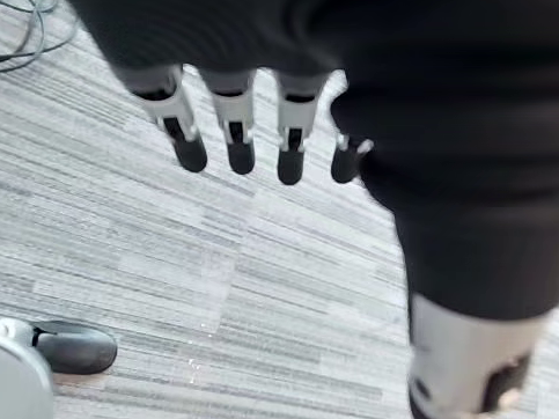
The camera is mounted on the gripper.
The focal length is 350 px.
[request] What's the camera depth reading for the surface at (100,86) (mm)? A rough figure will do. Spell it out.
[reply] Five hundred ninety-three millimetres.
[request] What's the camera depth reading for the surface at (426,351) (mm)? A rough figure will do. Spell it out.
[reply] Seventy-seven millimetres.
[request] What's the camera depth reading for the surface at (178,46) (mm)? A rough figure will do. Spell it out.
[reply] Seventy-three millimetres.
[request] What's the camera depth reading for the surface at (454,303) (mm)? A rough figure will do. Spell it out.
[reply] Sixty-two millimetres.
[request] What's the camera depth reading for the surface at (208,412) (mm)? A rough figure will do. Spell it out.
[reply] Five hundred fifty-five millimetres.
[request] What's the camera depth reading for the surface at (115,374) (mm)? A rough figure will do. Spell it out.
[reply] Five hundred eleven millimetres.
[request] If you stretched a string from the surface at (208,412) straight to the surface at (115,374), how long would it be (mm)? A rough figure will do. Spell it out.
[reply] One hundred sixty-three millimetres.
